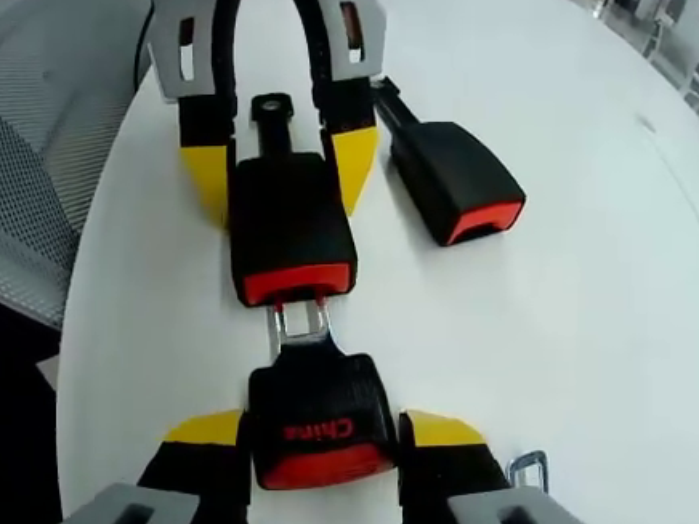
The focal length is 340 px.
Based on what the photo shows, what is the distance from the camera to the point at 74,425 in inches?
4.05

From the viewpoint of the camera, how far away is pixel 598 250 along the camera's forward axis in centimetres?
19.5

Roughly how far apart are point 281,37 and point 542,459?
0.382 m

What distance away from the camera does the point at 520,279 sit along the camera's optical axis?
0.565 feet

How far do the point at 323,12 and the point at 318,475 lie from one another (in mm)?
172

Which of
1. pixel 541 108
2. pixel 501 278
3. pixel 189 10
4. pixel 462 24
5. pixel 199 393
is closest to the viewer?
pixel 189 10

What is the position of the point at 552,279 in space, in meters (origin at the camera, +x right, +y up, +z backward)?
(0.121, -0.009, -0.175)

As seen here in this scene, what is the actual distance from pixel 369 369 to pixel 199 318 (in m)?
0.078

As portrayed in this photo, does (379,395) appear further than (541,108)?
No

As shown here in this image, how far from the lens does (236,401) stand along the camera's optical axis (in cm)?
12.4

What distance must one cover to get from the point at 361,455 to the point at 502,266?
126mm

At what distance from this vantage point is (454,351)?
147 mm

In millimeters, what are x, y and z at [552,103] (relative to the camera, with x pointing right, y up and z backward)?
(207, 157, -269)

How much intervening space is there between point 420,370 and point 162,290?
0.409 ft

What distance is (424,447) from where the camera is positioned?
0.084 metres

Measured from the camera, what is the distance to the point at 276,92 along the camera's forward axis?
22.6 cm

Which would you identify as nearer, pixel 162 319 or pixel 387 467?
pixel 387 467

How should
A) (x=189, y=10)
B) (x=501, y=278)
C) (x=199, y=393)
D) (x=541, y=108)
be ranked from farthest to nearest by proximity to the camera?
(x=541, y=108), (x=501, y=278), (x=199, y=393), (x=189, y=10)

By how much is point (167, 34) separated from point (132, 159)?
0.117m

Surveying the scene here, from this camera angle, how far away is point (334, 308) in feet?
0.494

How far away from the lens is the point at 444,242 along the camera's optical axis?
0.166 meters

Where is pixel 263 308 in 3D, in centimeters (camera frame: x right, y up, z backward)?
(-3.8, -2.0, -14.6)

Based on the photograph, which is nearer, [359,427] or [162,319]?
[359,427]
